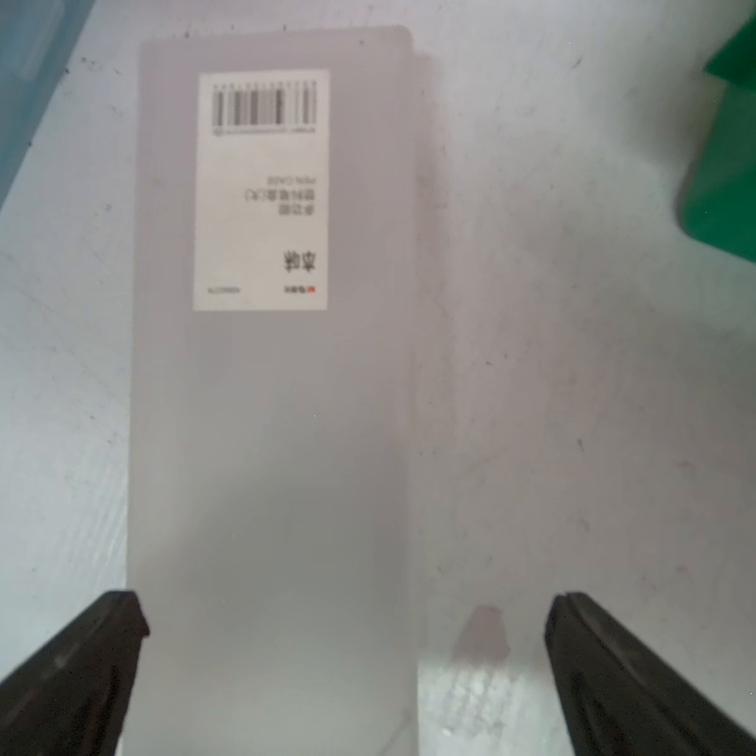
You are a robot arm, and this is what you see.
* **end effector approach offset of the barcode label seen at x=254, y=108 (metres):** 0.066
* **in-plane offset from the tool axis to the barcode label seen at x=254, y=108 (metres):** left: 0.029; up: 0.097
